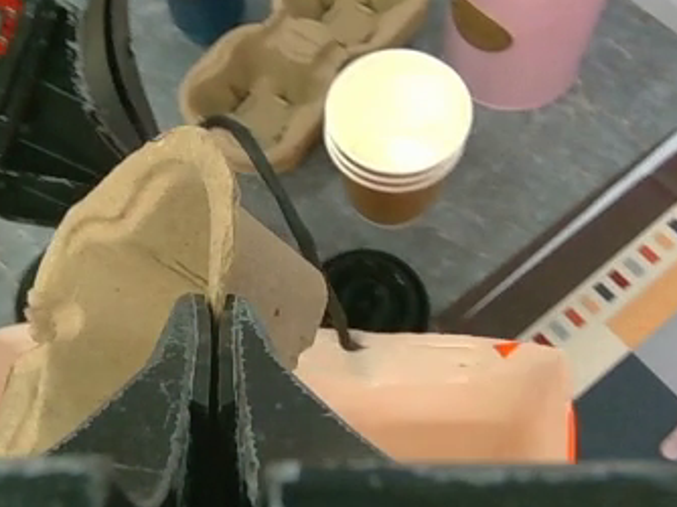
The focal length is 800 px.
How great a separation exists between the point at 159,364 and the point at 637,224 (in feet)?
1.748

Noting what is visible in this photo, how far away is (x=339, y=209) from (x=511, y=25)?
0.576 feet

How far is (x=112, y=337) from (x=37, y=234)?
16.92 inches

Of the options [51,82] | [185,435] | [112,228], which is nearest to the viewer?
[185,435]

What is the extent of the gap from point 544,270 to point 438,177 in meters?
0.123

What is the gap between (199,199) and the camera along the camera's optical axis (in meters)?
0.172

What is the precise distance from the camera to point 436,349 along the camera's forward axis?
31.1 cm

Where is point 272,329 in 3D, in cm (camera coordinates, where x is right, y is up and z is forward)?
(-1.5, -1.7, 17.7)

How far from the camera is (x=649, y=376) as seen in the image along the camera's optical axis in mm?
547

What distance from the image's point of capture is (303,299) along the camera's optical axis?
19.4cm

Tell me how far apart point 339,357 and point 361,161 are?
0.624ft

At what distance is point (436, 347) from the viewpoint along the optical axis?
0.311 metres

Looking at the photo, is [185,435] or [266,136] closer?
[185,435]

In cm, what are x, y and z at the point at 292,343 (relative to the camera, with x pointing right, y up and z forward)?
(-1.1, -2.1, 18.9)

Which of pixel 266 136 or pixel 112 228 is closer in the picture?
pixel 112 228

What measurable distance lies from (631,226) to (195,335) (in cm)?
51.8

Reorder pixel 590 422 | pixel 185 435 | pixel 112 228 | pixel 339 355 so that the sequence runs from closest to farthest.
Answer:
pixel 185 435
pixel 112 228
pixel 339 355
pixel 590 422

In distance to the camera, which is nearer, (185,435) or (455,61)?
(185,435)

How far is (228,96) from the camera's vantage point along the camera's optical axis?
59.7 centimetres

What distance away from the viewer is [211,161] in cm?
16.1

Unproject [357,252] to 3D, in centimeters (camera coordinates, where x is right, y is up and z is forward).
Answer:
(1.2, 0.1, 56.9)

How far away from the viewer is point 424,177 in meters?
0.492

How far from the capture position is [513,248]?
0.583 meters
